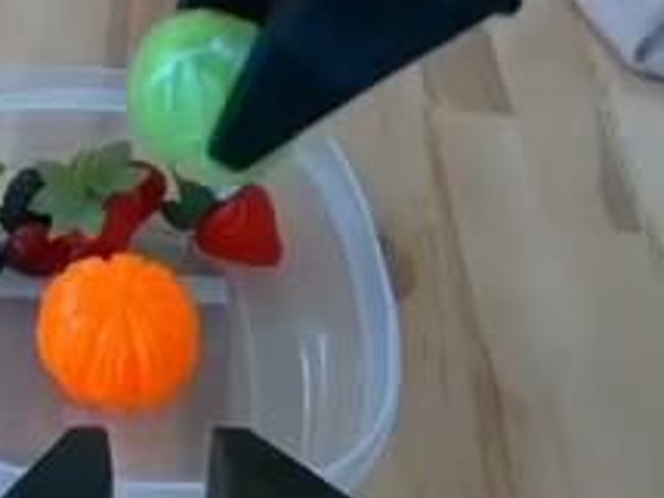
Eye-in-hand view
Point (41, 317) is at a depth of 31 centimetres.
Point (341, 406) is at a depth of 35 centimetres.
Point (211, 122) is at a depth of 30 centimetres.
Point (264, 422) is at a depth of 34 centimetres.
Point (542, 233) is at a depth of 44 centimetres.
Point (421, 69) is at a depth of 49 centimetres.
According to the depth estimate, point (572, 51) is 54 centimetres from the camera.
